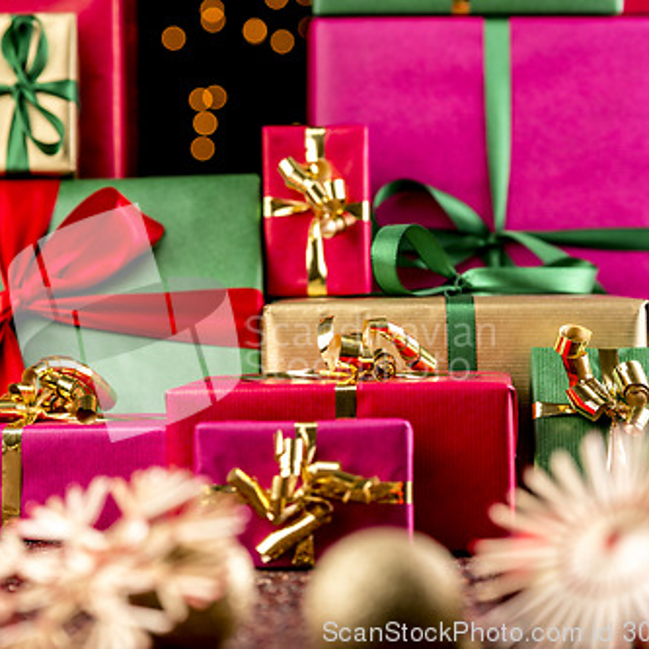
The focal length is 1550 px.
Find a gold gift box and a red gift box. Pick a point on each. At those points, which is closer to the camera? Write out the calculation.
Gold gift box: at (431, 330), depth ≈ 88.7 cm
Red gift box: at (435, 419), depth ≈ 79.0 cm
Depths: 79.0 < 88.7
Closer: red gift box
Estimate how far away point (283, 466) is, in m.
0.751
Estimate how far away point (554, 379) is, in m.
0.835
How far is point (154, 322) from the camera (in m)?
0.953
